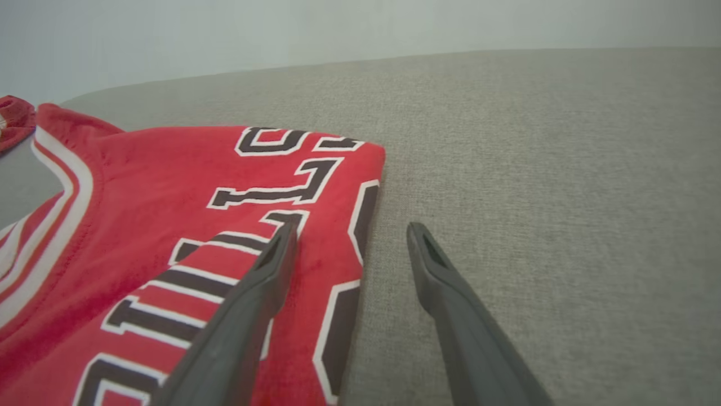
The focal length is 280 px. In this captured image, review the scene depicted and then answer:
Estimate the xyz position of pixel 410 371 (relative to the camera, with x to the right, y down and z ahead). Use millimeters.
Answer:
(18, 53, 95)

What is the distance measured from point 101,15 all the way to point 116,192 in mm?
623

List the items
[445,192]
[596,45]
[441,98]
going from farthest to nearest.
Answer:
[596,45]
[441,98]
[445,192]

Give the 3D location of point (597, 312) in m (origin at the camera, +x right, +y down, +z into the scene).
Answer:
(0.086, 0.033, 0.095)

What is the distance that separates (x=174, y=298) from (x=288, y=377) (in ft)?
0.165

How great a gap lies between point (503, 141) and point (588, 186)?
0.163 feet

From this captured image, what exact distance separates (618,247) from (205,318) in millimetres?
160

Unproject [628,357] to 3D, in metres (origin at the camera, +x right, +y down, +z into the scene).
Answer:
(0.090, 0.045, 0.085)

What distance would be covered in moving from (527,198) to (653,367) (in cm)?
7.7

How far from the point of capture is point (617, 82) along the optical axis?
0.186 m

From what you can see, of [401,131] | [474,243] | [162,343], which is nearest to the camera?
[162,343]

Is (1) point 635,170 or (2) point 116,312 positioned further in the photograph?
(1) point 635,170

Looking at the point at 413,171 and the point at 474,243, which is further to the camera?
the point at 413,171

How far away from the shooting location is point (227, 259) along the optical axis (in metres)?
0.102

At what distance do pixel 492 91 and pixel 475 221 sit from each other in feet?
0.419

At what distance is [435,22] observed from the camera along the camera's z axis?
0.396 meters

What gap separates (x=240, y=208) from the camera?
0.424 feet

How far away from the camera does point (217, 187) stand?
5.49 inches

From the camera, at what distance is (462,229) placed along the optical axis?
12.4 centimetres

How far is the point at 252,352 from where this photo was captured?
6.7 centimetres

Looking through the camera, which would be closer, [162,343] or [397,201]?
[162,343]

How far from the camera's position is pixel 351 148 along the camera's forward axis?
132 millimetres

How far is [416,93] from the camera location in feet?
0.699
